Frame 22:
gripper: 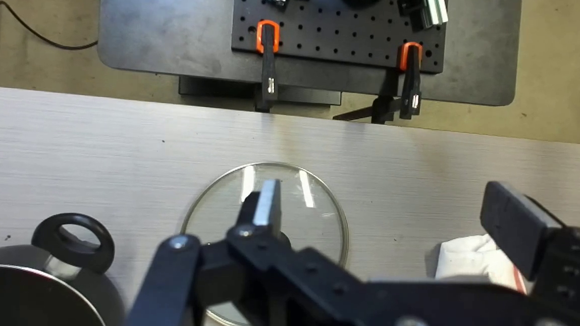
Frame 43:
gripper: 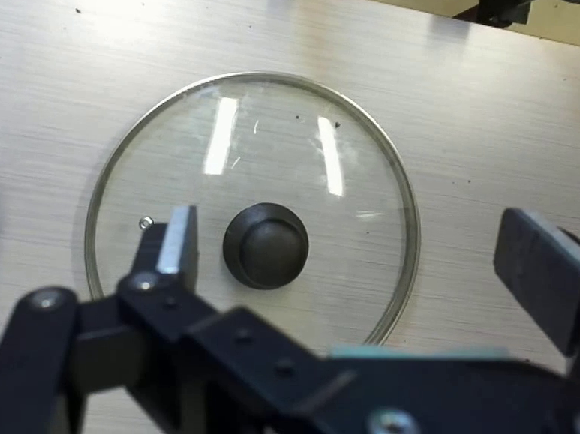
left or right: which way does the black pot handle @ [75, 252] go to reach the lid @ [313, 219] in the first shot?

right

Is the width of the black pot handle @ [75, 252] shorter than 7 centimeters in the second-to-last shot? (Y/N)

Y.

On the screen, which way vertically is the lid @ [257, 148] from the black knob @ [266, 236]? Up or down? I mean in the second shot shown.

up

